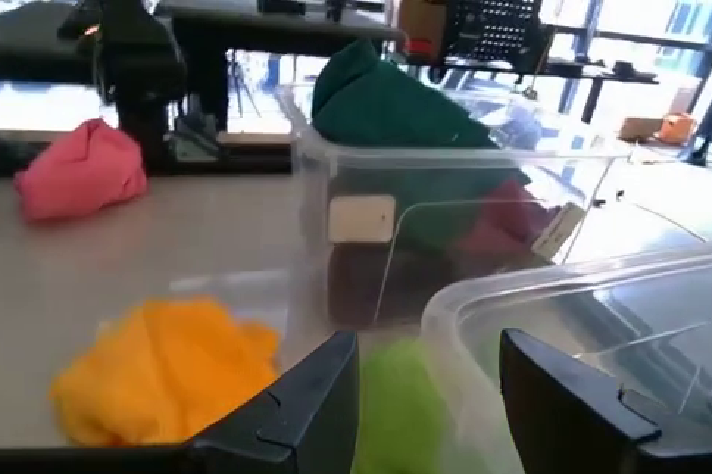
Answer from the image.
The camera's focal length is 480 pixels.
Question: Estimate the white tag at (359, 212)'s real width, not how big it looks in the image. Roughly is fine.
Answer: roughly 2 inches

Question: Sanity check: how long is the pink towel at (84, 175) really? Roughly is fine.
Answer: Roughly 5 inches at its longest.

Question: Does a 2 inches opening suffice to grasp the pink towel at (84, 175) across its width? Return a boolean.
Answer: False

